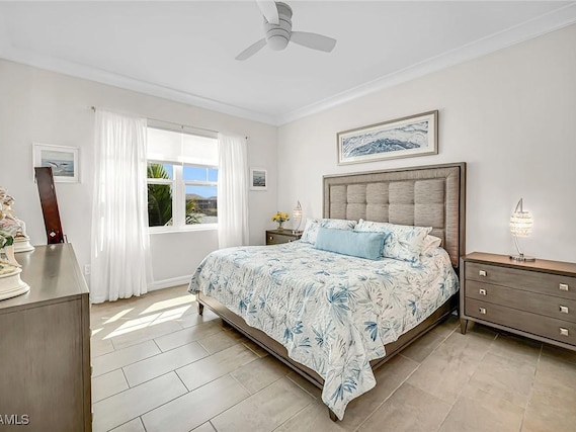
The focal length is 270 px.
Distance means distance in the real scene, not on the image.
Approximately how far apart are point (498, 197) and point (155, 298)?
13.3ft

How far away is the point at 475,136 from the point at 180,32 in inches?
121

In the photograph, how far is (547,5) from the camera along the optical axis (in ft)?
7.39

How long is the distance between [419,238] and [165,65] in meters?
3.34

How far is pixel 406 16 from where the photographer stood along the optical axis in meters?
2.34

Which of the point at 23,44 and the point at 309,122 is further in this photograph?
the point at 309,122

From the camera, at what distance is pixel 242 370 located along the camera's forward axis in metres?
2.03

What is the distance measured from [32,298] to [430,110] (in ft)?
12.1

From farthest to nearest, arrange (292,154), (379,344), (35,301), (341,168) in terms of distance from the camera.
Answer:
(292,154) → (341,168) → (379,344) → (35,301)

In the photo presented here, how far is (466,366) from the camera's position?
2106 mm

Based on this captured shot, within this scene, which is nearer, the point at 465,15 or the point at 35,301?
the point at 35,301

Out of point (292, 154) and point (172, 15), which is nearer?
point (172, 15)

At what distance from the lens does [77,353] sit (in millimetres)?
922

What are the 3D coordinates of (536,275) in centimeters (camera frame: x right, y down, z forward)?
(197, 47, 220)

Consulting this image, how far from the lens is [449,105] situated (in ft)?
10.0

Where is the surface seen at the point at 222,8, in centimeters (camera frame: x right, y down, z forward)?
(-53, -168, 220)

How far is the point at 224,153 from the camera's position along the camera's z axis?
4.33m

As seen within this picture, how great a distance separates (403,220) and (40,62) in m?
4.40

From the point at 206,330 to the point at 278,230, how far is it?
2.31 m

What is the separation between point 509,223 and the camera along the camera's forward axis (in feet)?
8.64

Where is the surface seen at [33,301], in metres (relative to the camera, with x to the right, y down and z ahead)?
(-0.81, 0.28, 0.86)

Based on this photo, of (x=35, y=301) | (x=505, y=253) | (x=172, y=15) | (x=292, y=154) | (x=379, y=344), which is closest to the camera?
(x=35, y=301)

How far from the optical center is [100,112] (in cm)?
325
